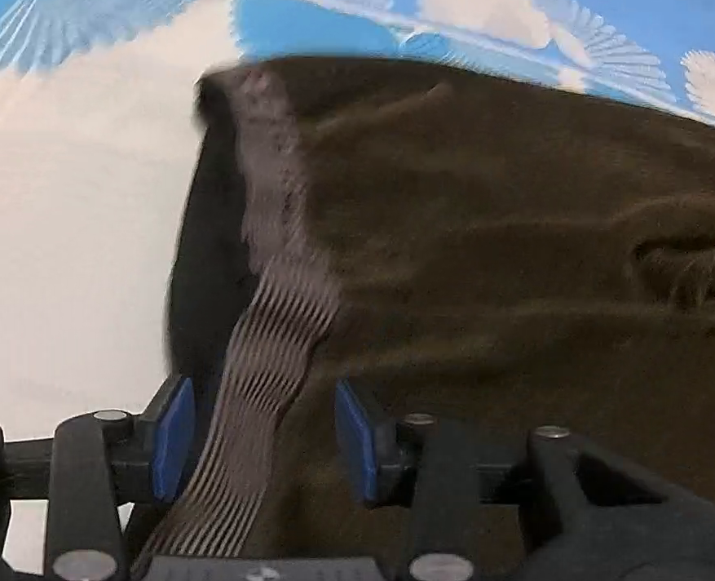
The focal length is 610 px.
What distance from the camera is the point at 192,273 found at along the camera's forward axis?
11.16 inches

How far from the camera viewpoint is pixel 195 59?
379 mm

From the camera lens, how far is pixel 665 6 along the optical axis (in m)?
0.67

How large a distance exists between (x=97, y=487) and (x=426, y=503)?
1.81 inches

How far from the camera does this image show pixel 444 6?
49.9cm

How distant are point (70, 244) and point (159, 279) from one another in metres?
0.05

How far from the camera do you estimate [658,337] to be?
1.061 feet

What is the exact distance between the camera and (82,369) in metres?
0.26

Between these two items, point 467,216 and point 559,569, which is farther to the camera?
point 467,216

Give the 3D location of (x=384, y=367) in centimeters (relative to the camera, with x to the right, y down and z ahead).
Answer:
(1.2, 3.4, 27.2)

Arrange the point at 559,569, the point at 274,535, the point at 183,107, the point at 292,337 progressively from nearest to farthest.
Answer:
the point at 559,569 → the point at 274,535 → the point at 292,337 → the point at 183,107

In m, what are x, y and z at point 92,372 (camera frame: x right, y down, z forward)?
(-0.119, 0.039, 0.256)

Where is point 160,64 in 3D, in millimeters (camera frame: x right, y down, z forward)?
(-128, -149, 367)

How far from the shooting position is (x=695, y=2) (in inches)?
28.07

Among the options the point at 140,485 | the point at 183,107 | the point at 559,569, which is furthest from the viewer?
the point at 183,107

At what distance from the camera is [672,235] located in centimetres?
35.1

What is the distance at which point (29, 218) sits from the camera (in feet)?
0.94

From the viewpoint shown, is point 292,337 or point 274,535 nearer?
point 274,535

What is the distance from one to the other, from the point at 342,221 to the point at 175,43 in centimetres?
19.0

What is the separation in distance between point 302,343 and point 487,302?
9.6 centimetres

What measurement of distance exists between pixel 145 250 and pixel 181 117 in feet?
0.33

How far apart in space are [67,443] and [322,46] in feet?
1.28
